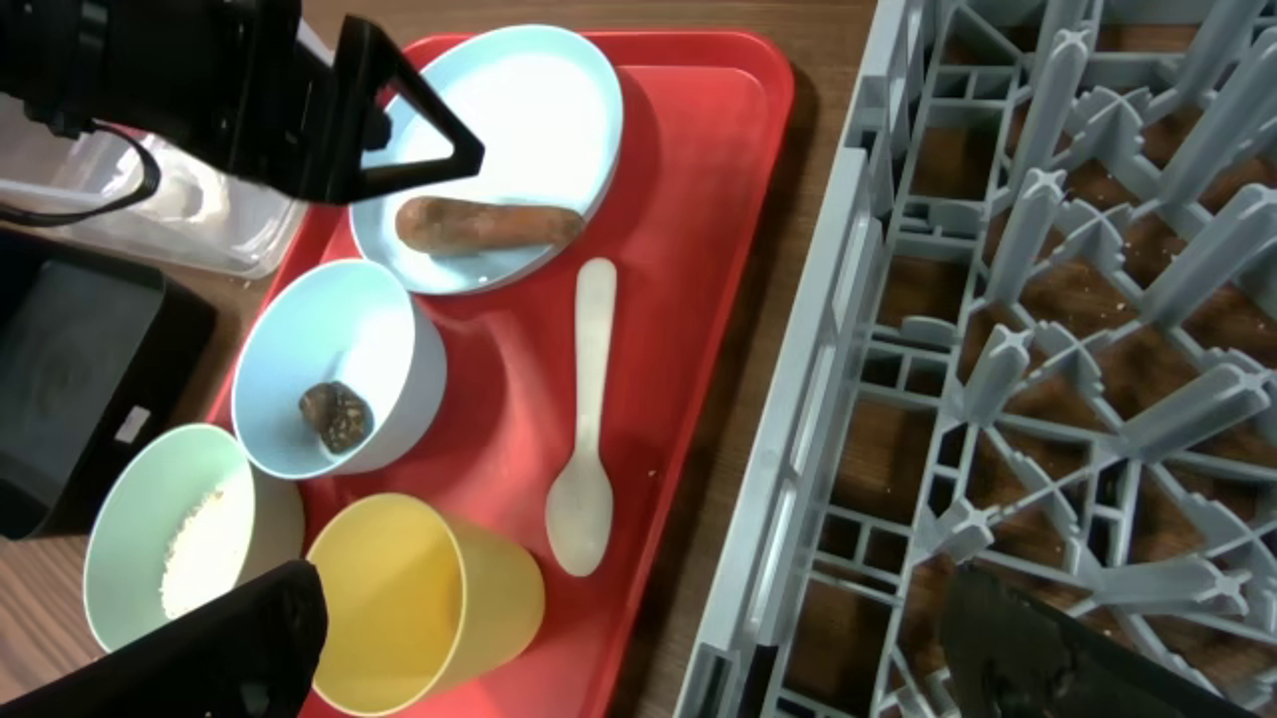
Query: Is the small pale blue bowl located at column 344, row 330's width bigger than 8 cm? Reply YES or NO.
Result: YES
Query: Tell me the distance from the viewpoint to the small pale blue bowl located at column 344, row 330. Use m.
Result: 0.371 m, roughly.
